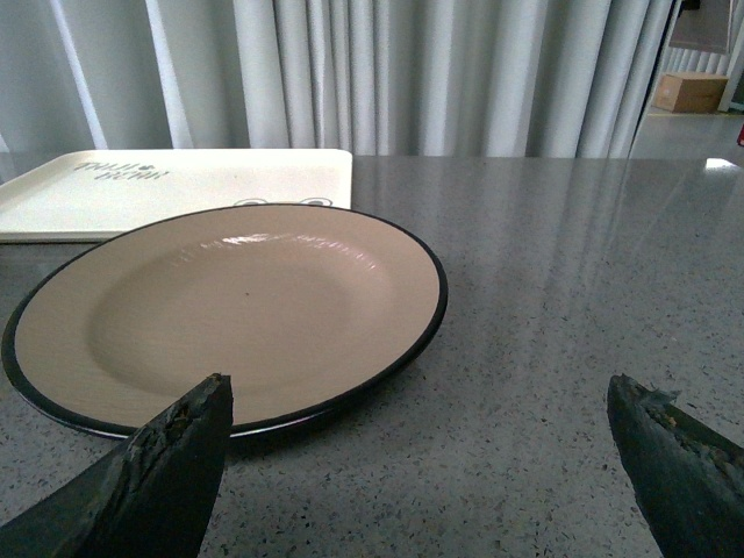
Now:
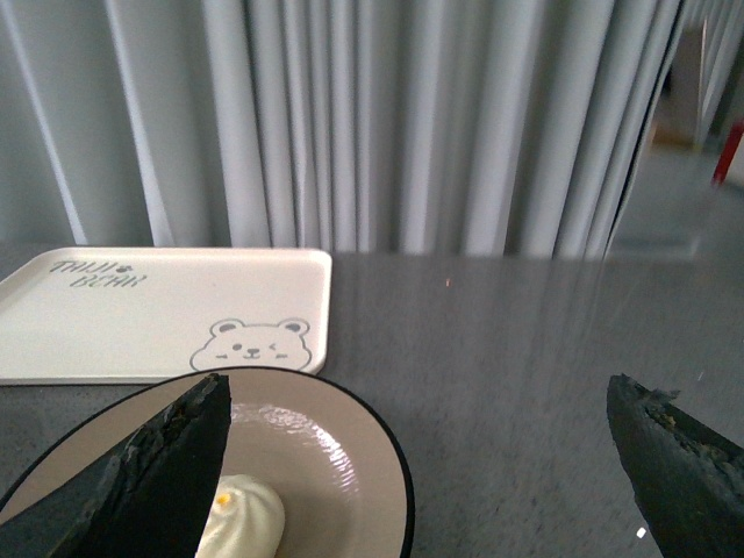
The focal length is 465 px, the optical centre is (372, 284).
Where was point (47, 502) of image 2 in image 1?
on the gripper
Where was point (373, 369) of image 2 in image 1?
hidden
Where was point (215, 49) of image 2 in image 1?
out of view
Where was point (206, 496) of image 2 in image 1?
on the gripper
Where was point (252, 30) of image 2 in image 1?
out of view
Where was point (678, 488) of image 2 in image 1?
on the gripper
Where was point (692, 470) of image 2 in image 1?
on the gripper
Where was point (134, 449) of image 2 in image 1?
on the gripper
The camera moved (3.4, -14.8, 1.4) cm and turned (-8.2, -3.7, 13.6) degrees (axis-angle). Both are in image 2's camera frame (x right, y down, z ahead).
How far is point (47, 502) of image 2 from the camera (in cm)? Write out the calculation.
Same point in image 1: it moves with the camera, so can't triangulate
Estimated depth ≈ 6.4 cm
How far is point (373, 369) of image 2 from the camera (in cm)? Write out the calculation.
Same point in image 1: hidden, so can't triangulate
Estimated depth ≈ 40.3 cm
